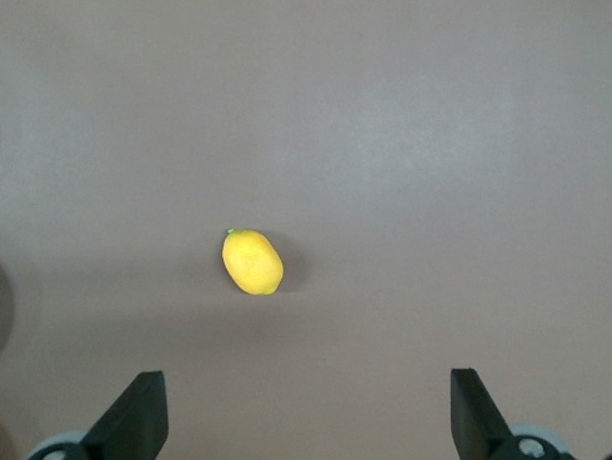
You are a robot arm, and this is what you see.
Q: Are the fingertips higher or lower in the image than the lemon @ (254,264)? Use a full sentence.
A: The fingertips are lower in the image.
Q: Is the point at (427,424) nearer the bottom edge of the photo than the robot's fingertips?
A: Yes.
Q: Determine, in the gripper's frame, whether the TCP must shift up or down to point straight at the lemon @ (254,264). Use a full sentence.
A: To aim directly at the lemon @ (254,264), the end effector must shift, in its own frame, down.
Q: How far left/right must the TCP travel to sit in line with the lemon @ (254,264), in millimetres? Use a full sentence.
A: Compared with the fingertips, the lemon @ (254,264) sits off to the side by 87 mm to the left.
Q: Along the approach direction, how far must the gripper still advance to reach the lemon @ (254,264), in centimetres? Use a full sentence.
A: The lemon @ (254,264) lies ahead of the gripper tips, along the gripper axis, by 39.3 cm.
